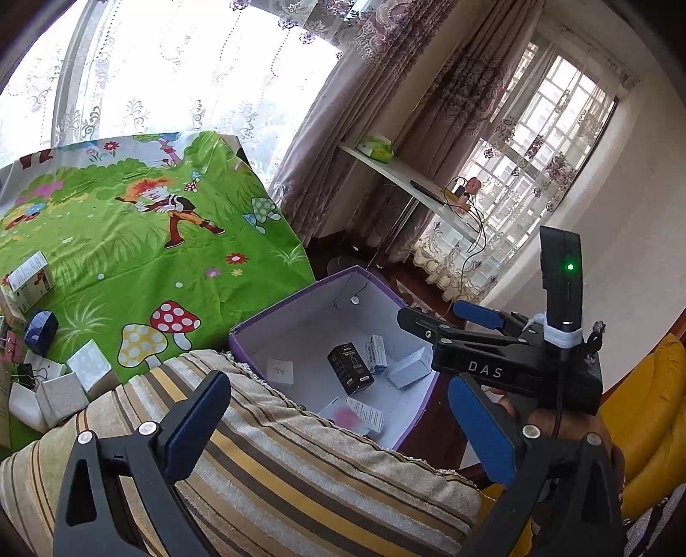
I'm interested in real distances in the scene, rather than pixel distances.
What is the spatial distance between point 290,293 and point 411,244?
1.486 meters

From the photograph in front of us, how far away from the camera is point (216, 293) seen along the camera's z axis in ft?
1.072

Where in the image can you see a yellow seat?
[643,407]

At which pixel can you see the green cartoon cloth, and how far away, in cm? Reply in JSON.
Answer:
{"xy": [129, 240], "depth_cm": 30.8}

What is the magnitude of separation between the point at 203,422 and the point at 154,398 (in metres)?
0.119

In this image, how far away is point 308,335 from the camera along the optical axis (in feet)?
1.571

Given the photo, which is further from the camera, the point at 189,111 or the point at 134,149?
the point at 189,111

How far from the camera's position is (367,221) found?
1.751m

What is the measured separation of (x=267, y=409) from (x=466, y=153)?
1.633 meters

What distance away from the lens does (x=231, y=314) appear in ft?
1.042

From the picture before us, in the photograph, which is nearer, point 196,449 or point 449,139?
point 196,449

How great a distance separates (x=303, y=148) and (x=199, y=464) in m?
1.057

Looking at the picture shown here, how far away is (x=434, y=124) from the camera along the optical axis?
1234 mm

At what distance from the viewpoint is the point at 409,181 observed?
1.012 m

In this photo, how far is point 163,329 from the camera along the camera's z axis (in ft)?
0.845

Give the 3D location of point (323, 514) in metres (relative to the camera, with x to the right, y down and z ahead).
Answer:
(-0.008, 0.123, 0.111)

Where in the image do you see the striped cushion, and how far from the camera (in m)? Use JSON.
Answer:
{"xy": [279, 471], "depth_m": 0.130}

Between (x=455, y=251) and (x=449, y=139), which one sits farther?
(x=455, y=251)

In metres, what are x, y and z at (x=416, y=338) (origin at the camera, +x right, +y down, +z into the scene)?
(0.151, 0.080, 0.490)

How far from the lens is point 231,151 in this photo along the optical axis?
0.456 m
